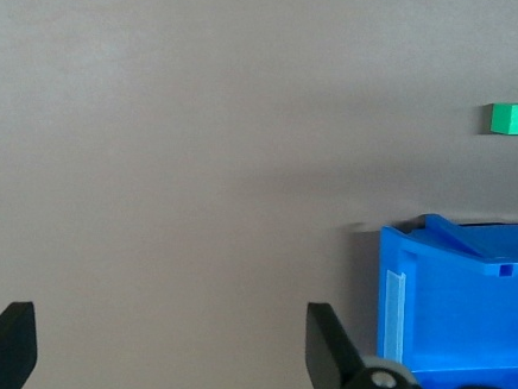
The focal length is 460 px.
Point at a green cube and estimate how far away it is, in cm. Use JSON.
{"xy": [512, 118], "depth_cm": 53.1}
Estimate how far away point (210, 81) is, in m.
0.561
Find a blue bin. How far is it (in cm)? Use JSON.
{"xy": [478, 299], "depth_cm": 59.7}
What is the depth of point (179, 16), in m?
0.549
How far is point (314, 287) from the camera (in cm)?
60.1
